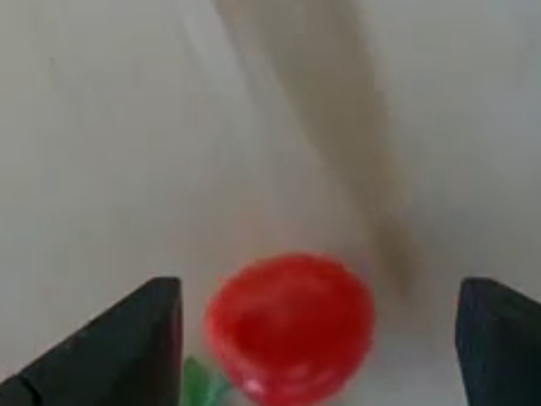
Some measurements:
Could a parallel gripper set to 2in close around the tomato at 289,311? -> Yes
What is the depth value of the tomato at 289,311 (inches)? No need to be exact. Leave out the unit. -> 5
